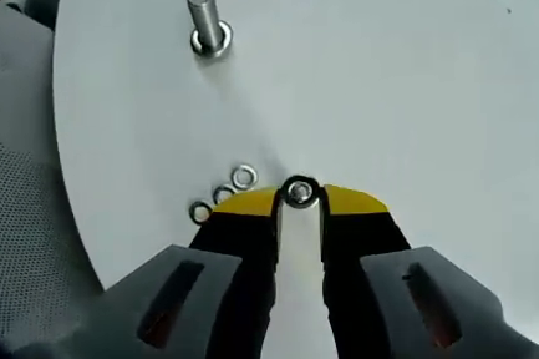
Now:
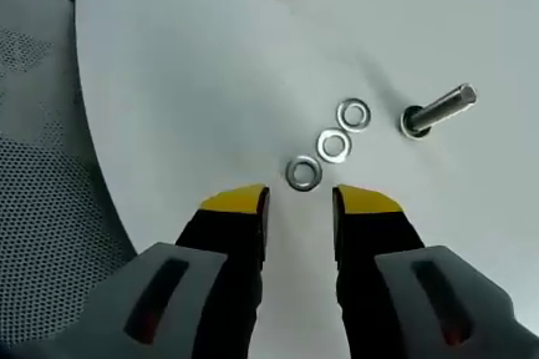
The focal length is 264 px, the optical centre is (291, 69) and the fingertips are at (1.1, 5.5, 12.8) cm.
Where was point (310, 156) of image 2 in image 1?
[208, 201]
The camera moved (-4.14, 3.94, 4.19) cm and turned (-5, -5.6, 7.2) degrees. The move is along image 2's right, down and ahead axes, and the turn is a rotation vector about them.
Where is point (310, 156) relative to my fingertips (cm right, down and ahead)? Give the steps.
Match in image 1: (208, 201)
Lens distortion: too large to triangulate
Depth by eye ≈ 13.6 cm
Right of the camera ≈ 1.0 cm
Down from the camera ≈ 4.7 cm
Offset = (right, down, depth) - fingertips = (1.0, 4.7, 13.6) - (1.1, 5.5, 12.8) = (-0.1, -0.8, 0.8) cm
Would the fingertips close on that exact spot? maybe
